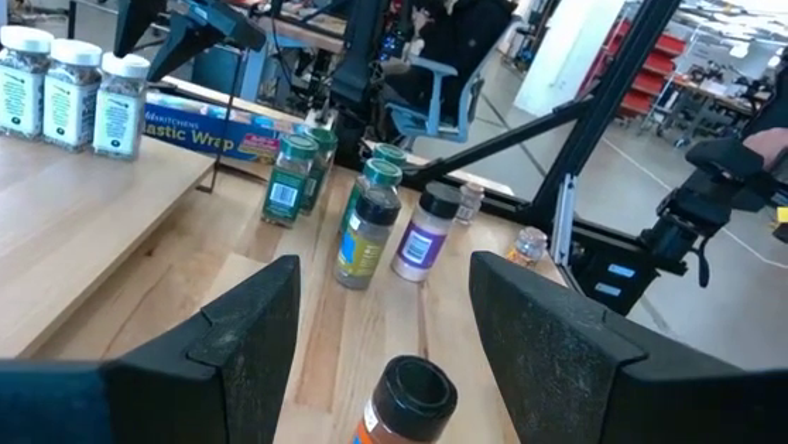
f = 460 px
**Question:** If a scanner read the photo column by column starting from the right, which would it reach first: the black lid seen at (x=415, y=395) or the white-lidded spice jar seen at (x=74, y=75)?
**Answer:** the black lid

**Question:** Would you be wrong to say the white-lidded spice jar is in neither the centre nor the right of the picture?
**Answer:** no

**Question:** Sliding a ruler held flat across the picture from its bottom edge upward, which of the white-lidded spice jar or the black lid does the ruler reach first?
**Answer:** the black lid

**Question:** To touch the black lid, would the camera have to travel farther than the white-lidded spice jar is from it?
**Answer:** no

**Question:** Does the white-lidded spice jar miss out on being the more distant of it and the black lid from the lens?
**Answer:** no

